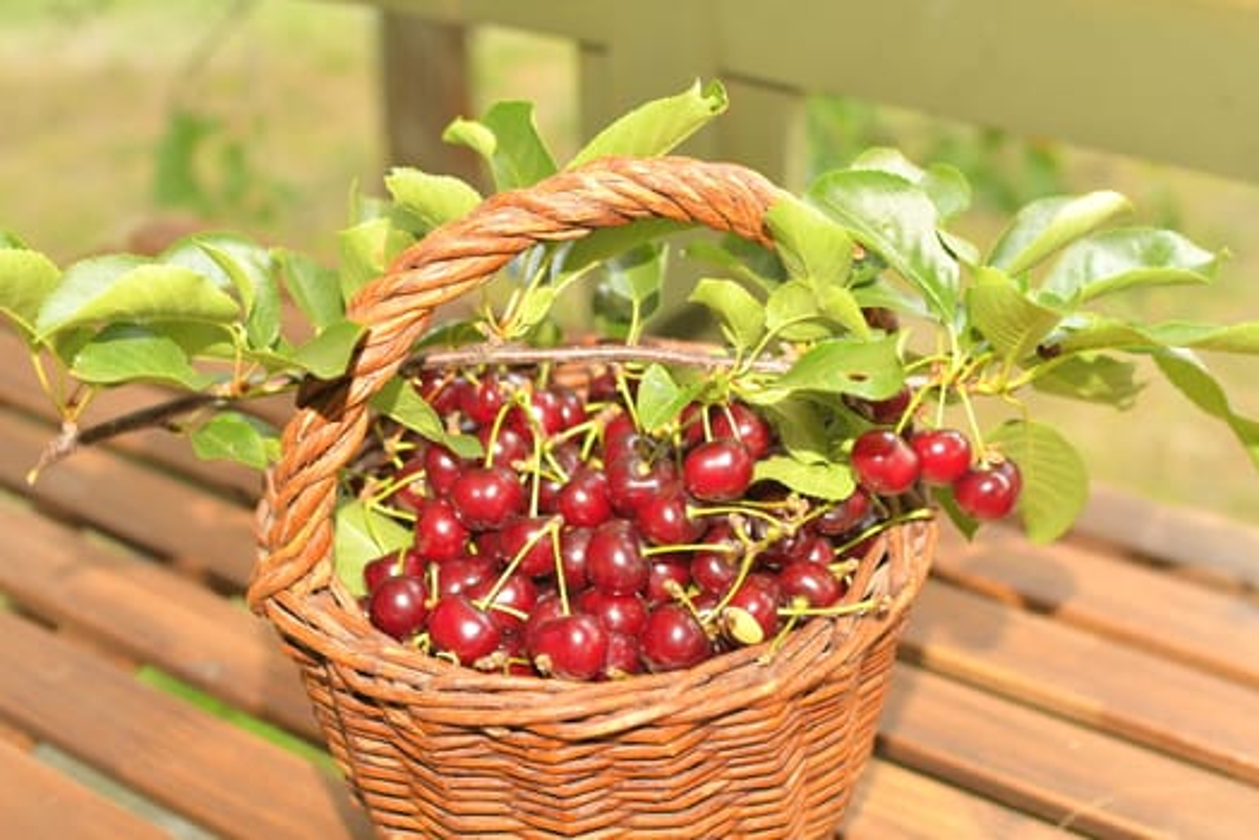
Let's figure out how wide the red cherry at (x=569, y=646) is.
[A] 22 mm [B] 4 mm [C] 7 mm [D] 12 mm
[A] 22 mm
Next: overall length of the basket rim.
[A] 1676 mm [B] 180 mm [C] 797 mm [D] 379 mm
[B] 180 mm
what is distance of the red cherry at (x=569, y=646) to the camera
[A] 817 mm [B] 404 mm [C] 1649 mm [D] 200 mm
[A] 817 mm
